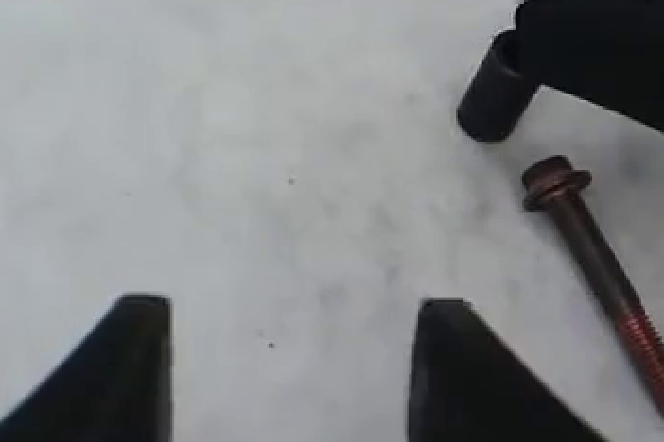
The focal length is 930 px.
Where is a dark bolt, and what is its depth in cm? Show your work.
Position in the image: (553, 182)
Opposite edges: (544, 162), (662, 415)
Size in pixels = sqrt((662 - 544)**2 + (415 - 162)**2) = 279 px
True size ~ 7.0 cm
Depth = focal length * true size / size in pixels = 930 * 7.0 / 279 = 23.3 cm
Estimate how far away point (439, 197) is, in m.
0.262
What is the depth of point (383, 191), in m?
0.260
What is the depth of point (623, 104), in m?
0.212
